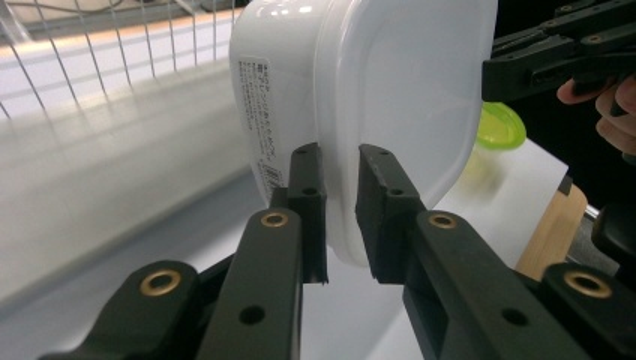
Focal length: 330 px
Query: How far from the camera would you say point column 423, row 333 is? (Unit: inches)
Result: 2.9in
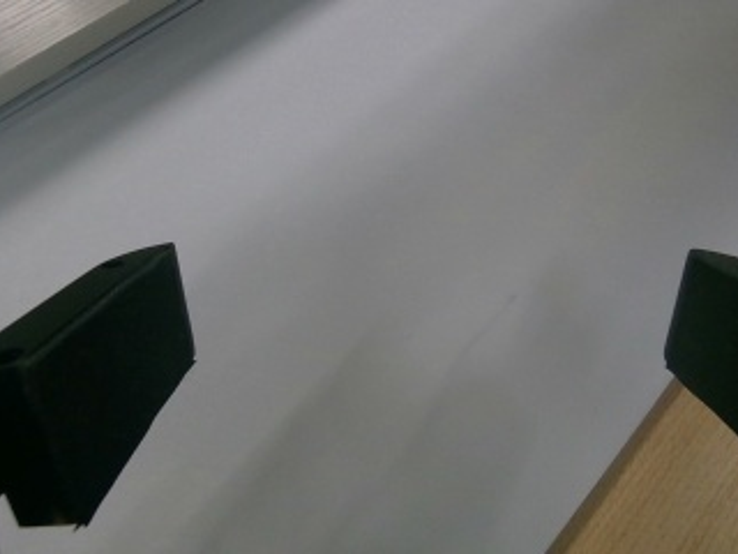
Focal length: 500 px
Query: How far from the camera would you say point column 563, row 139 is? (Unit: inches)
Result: 6.6in
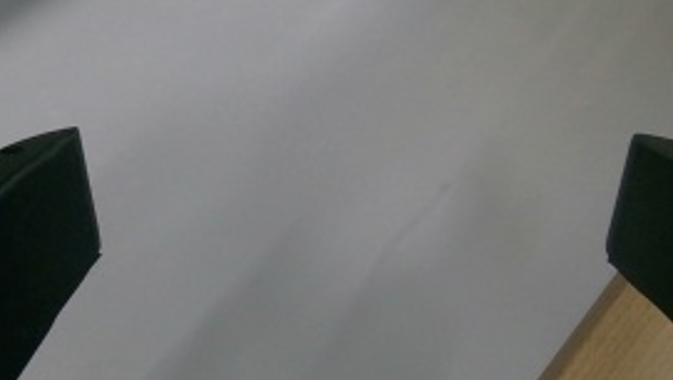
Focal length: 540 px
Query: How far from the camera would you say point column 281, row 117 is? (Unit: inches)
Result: 6.2in
